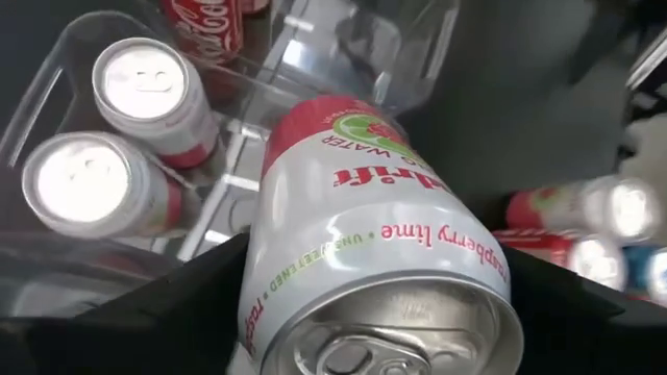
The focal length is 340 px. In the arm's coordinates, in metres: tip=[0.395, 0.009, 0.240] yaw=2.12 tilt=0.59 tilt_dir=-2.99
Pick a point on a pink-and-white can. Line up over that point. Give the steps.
Pink-and-white can: at (375, 250)
Where the gripper would land: (367, 249)
Offset right in the image ≈ -0.014 m (measured in the arm's xy plane; from this camera angle, the point appears right of the landing spot)
Offset up in the image ≈ -0.002 m
Image right, in the arm's axes = (cos(yaw), sin(yaw)) = (cos(2.12), sin(2.12)) = (-0.522, 0.853)
Image up, in the arm's axes = (-sin(yaw), cos(yaw)) = (-0.853, -0.522)
Move = offset right * image right + offset up * image up = -0.014 * (-0.522, 0.853) + (-0.002) * (-0.853, -0.522) = (0.009, -0.011) m
Goal = tip + move = (0.395, 0.009) + (0.009, -0.011) = (0.404, -0.002) m
Length of the move = sqrt(0.009^2 + (-0.011)^2) = 0.014 m
Lined up to begin with (within 0.02 m)? 0.014 < 0.02, so yes
